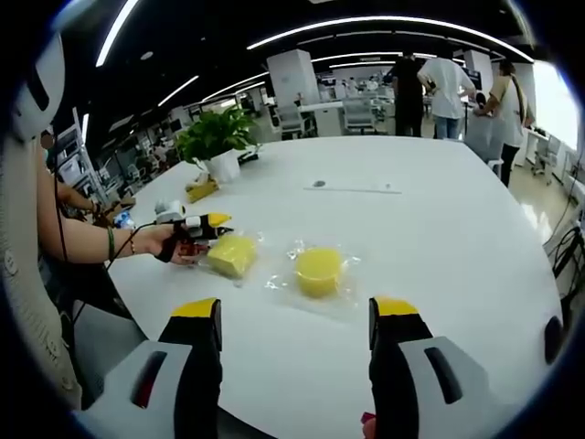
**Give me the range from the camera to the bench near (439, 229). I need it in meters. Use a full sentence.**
The bench near (439, 229) lies at roughly 0.331 m from the camera.

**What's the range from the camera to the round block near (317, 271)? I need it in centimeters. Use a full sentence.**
The distance from the camera to the round block near (317, 271) is 29.2 cm.

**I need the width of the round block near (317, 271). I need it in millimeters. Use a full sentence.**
Edge to edge, the round block near (317, 271) spans 69 mm.

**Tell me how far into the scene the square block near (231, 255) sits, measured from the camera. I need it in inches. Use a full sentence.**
The camera is separated from the square block near (231, 255) by 14.2 in.

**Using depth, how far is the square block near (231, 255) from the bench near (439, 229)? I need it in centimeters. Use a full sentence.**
The 3D distance between the square block near (231, 255) and the bench near (439, 229) comes to 43.9 cm.

